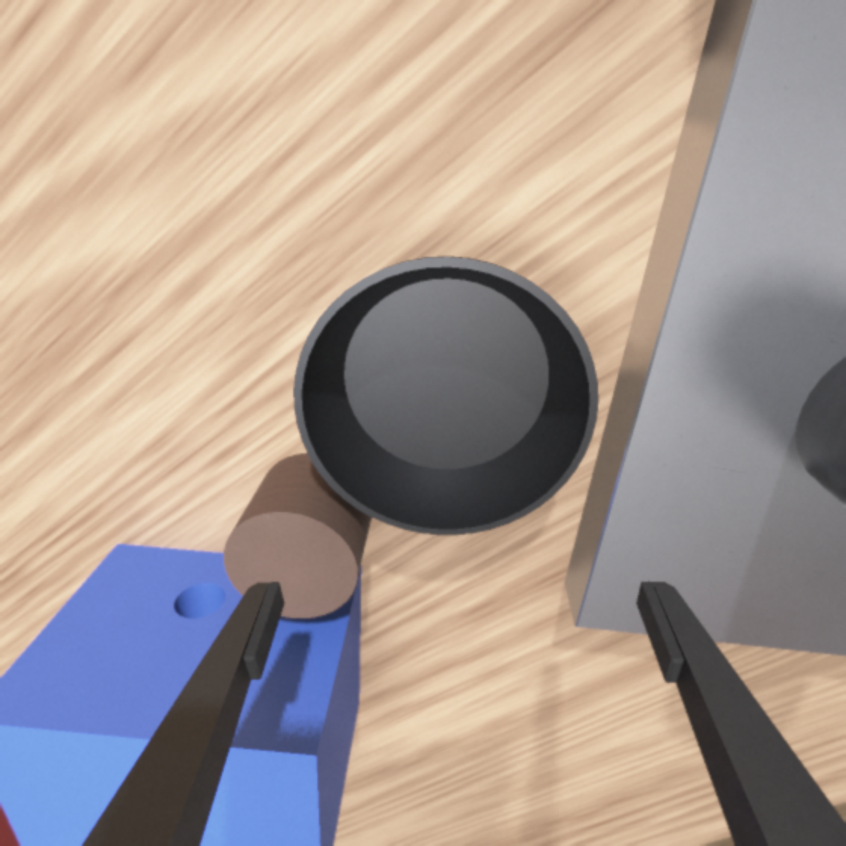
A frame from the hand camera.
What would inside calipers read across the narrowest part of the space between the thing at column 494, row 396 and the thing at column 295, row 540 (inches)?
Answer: 0.2 in
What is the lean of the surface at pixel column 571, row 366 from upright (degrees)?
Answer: 18°
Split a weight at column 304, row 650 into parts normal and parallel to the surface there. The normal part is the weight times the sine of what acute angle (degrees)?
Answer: 0°
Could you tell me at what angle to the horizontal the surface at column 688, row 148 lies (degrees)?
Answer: 90°
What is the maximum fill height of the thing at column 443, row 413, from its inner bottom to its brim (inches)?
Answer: 0.7 in
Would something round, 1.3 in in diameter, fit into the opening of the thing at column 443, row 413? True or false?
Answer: True
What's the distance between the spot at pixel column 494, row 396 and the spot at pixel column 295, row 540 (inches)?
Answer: 2.3 in
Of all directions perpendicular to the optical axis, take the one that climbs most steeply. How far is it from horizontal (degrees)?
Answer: 26°
